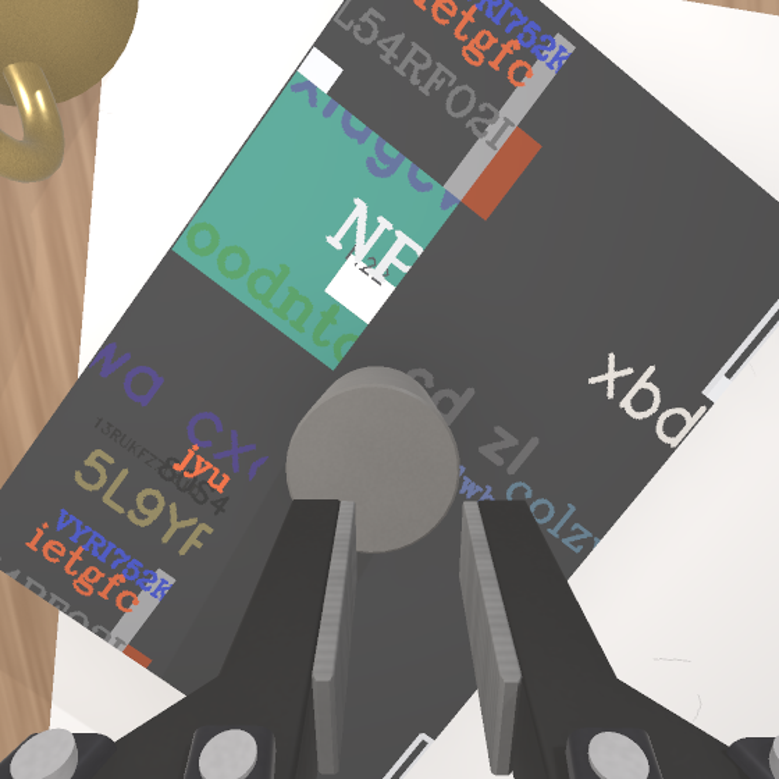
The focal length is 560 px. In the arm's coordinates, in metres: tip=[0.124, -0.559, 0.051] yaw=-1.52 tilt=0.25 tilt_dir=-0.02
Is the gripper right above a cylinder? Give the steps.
Cylinder: pixel (377, 456)
Spot straight below the gripper: (402, 485)
Offset right in the picture ≈ -0.005 m
Offset up in the picture ≈ 0.006 m
Picture right, in the arm's axes = (cos(yaw), sin(yaw)) = (cos(-1.52), sin(-1.52)) = (0.051, -0.999)
Picture up, in the arm's axes = (-sin(yaw), cos(yaw)) = (0.999, 0.051)
Move = offset right * picture right + offset up * picture up = -0.005 * (0.051, -0.999) + 0.006 * (0.999, 0.051) = (0.006, 0.005) m
New position = tip + move = (0.124, -0.559) + (0.006, 0.005) = (0.130, -0.554) m
Distance to move = sqrt(0.006^2 + 0.005^2) = 0.008 m
Lined up (within 0.02 m)? 0.008 < 0.02, so yes
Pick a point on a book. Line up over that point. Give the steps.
Book: pixel (436, 266)
Spot straight below the gripper: (402, 485)
Offset right in the picture ≈ 0.012 m
Offset up in the picture ≈ 0.050 m
Picture right, in the arm's axes = (cos(yaw), sin(yaw)) = (cos(-1.52), sin(-1.52)) = (0.051, -0.999)
Picture up, in the arm's axes = (-sin(yaw), cos(yaw)) = (0.999, 0.051)
Move = offset right * picture right + offset up * picture up = 0.012 * (0.051, -0.999) + 0.050 * (0.999, 0.051) = (0.051, -0.009) m
New position = tip + move = (0.124, -0.559) + (0.051, -0.009) = (0.175, -0.568) m
Distance to move = sqrt(0.051^2 + (-0.009)^2) = 0.052 m
Lined up before moving (within 0.02 m)? 0.052 >= 0.02, so no
